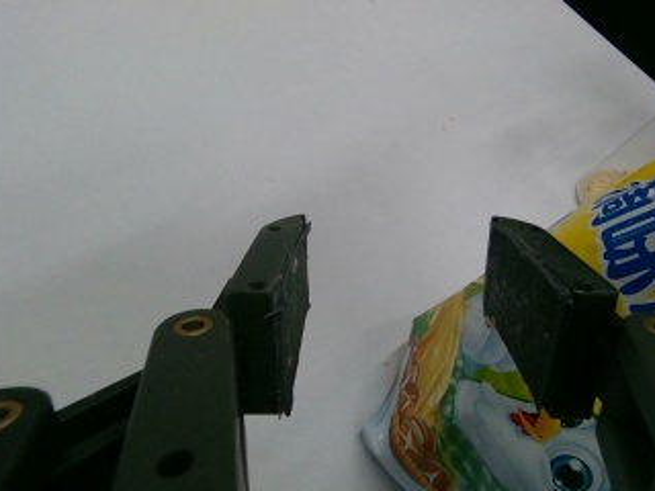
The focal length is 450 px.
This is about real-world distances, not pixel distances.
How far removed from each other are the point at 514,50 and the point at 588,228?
360 millimetres

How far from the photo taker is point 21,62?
22.7 centimetres

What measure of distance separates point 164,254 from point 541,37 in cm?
45.1

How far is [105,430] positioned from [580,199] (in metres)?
0.34

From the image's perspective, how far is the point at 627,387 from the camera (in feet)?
0.21

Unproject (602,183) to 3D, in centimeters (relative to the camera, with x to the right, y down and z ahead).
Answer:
(21.1, -4.8, 32.6)

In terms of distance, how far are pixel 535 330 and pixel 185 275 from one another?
15.2 cm

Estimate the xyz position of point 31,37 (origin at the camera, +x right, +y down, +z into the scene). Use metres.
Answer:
(-0.152, -0.107, 0.237)

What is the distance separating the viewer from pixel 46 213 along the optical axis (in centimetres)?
19.0

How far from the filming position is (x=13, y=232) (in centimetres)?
18.2

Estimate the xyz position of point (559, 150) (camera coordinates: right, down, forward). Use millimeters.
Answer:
(191, -78, 352)

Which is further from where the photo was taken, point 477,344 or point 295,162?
point 295,162

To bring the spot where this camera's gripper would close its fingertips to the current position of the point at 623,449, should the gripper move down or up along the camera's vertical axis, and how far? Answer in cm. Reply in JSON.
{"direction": "down", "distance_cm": 2.8}

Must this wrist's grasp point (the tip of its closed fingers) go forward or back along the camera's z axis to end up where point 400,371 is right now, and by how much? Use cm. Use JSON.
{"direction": "forward", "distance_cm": 7.5}

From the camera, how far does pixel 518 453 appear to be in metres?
0.12

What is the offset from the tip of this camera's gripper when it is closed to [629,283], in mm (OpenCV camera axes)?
(64, 8, 3)

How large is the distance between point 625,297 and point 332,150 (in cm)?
18.5

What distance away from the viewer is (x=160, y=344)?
6.9 cm

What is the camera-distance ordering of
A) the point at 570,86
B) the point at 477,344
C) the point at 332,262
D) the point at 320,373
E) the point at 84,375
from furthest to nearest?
the point at 570,86 > the point at 332,262 > the point at 320,373 > the point at 84,375 > the point at 477,344

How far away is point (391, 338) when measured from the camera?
8.32 inches

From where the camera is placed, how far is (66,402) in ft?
0.51

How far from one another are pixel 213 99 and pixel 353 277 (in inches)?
5.12

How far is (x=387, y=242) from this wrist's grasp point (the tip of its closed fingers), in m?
0.13

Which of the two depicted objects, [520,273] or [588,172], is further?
[588,172]

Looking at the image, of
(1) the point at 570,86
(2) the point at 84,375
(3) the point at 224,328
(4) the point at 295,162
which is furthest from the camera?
(1) the point at 570,86

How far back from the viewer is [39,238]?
0.603 ft

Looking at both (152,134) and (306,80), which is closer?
(152,134)
